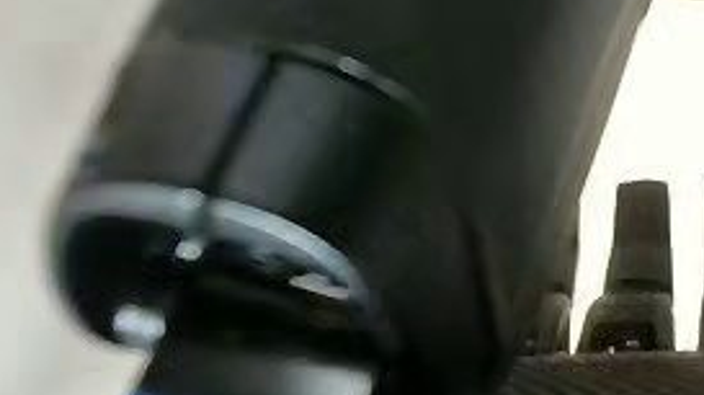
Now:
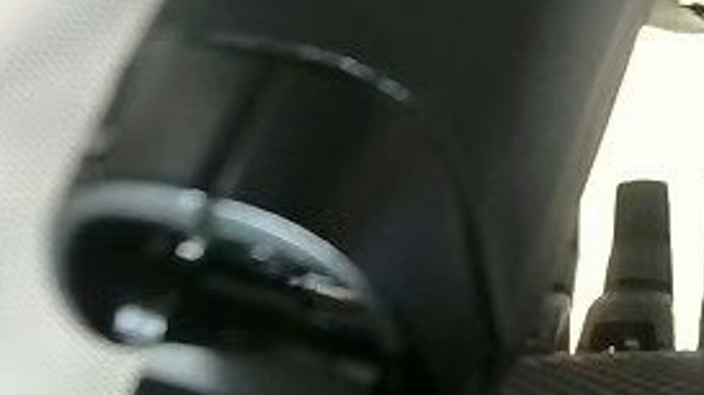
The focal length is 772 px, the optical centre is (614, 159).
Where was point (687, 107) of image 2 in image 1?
[694, 81]
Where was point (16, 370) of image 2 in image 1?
out of view
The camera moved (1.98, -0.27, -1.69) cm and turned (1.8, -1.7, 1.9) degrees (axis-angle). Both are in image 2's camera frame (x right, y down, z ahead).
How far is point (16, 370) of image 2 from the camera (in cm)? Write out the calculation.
In image 1: out of view, so can't triangulate
Depth: about 34.4 cm
